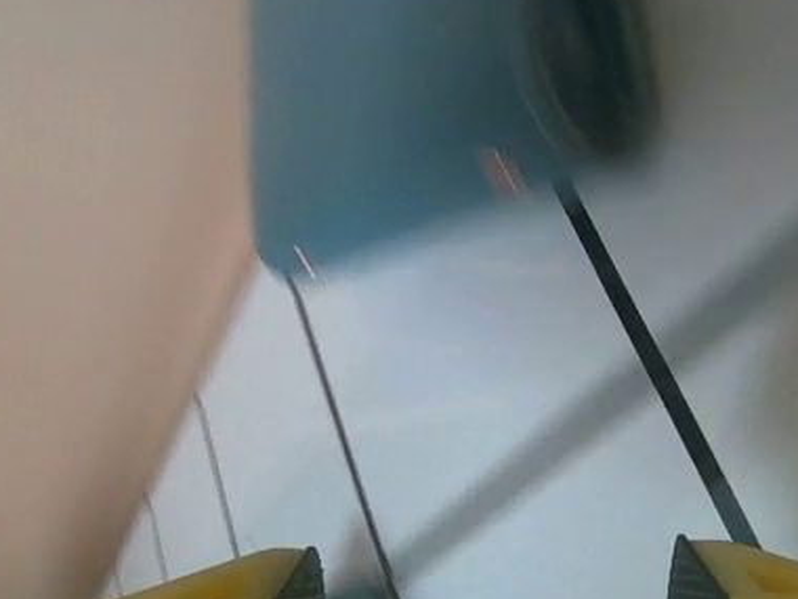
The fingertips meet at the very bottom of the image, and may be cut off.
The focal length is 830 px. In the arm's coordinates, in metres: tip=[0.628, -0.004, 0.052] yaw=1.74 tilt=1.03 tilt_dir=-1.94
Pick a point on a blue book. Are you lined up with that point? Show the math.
Blue book: pixel (418, 45)
Where the gripper would land if lowered straight down: (708, 528)
Error right in the image ≈ -0.042 m
Error up in the image ≈ 0.073 m
Image right, in the arm's axes = (cos(yaw), sin(yaw)) = (cos(1.74), sin(1.74)) = (-0.168, 0.986)
Image up, in the arm's axes = (-sin(yaw), cos(yaw)) = (-0.986, -0.168)
Move = error right × image right + error up × image up = -0.042 × (-0.168, 0.986) + 0.073 × (-0.986, -0.168) = (-0.065, -0.054) m
Goal = tip + move = (0.628, -0.004) + (-0.065, -0.054) = (0.563, -0.058) m
Distance to move = √((-0.065)² + (-0.054)²) = 0.085 m
Lined up (within 0.02 m)? 0.085 ≥ 0.02, so no
